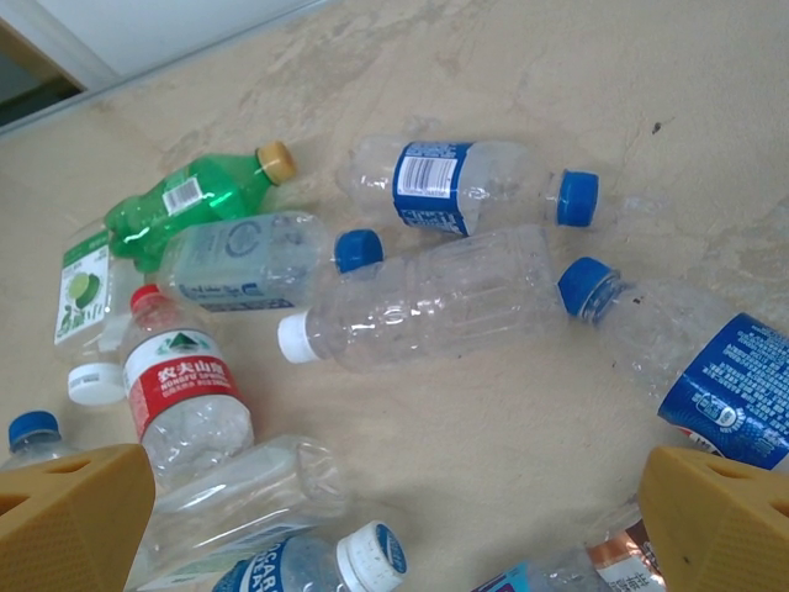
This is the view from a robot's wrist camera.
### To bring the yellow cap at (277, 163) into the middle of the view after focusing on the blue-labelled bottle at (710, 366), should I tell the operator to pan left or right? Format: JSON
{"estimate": "left"}

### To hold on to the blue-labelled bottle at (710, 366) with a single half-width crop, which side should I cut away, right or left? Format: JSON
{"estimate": "left"}

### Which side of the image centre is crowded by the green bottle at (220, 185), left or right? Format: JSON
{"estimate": "left"}

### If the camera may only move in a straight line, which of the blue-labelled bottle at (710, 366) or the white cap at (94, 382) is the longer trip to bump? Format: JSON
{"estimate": "the white cap"}

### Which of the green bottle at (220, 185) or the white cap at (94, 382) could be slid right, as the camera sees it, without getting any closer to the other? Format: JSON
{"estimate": "the green bottle"}

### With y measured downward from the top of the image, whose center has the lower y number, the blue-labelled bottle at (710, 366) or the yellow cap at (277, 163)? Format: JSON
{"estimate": "the yellow cap"}

